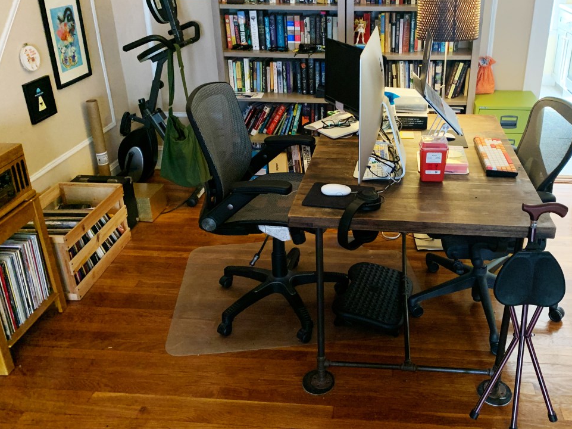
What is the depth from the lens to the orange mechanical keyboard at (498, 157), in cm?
228.3
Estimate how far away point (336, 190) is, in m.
1.99
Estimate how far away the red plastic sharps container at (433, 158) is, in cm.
208.0
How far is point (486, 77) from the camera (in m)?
3.81
